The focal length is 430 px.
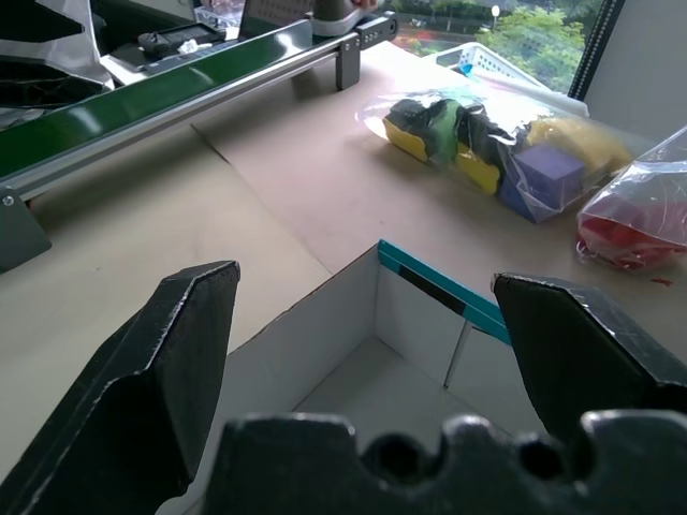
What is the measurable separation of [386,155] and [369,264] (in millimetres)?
268

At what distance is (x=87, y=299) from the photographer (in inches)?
12.96

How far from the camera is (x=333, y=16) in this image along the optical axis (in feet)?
1.806

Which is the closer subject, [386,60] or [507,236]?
[507,236]

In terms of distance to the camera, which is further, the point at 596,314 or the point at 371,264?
the point at 371,264

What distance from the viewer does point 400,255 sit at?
243 millimetres

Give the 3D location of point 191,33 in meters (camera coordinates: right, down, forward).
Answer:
(-0.377, -0.571, 1.073)

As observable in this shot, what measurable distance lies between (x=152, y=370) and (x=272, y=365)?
183 millimetres

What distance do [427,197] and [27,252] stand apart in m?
0.366

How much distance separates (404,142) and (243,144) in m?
0.189

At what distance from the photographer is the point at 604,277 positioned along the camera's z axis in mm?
350

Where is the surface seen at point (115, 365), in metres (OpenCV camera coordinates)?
(-0.031, 0.015, 0.059)

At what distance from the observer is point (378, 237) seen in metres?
0.389

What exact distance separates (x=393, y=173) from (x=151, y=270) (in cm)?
26.3

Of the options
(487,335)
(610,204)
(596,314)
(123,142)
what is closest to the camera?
(596,314)

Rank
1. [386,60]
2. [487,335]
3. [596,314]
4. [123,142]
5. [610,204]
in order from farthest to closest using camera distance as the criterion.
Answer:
[386,60] > [123,142] > [610,204] > [487,335] > [596,314]

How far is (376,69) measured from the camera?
665mm

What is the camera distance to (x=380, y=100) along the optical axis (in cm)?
50.6

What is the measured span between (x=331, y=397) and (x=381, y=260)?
0.099m

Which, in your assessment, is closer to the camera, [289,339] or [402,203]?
[289,339]

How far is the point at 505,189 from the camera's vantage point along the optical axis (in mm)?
410

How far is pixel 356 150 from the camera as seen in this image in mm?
497

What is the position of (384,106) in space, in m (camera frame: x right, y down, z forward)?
(0.053, -0.176, 0.496)
